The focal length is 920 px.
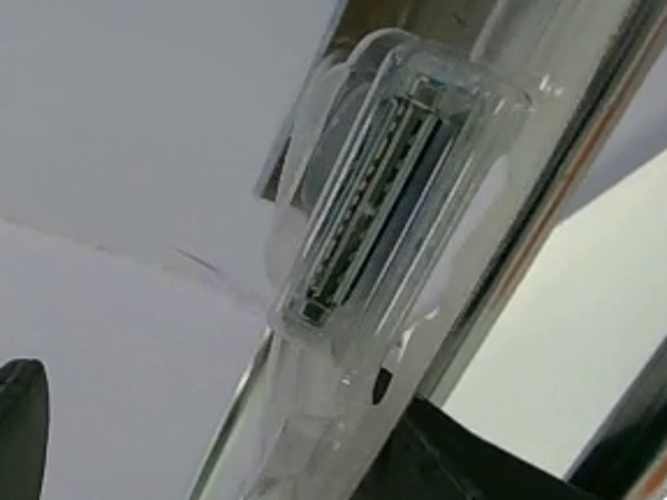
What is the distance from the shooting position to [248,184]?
583 mm

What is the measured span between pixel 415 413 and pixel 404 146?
0.034m

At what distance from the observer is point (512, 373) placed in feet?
1.770

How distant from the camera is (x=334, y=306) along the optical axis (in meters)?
0.110

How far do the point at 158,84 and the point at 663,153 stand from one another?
0.867 feet

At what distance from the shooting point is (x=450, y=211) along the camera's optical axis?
105 mm

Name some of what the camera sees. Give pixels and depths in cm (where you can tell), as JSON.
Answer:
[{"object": "chrome rods", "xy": [214, 471], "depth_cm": 33.0}, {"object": "clear blister pack", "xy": [399, 177]}]

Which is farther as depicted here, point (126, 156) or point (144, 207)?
point (144, 207)

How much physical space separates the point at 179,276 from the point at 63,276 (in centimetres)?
9.0

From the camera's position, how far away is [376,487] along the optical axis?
0.119 meters

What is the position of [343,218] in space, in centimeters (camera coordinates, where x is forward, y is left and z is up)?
(10.7, -0.1, 0.4)

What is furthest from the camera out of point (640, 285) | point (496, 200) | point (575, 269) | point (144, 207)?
point (144, 207)

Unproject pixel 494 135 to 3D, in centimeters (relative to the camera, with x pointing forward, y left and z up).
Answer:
(10.3, -1.7, 1.2)

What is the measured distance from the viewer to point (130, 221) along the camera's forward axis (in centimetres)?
64.3

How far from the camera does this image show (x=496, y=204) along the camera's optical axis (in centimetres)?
10.3

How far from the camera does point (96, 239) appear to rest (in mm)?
673

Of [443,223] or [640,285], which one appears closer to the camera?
[443,223]

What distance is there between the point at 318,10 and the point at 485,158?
0.360 metres
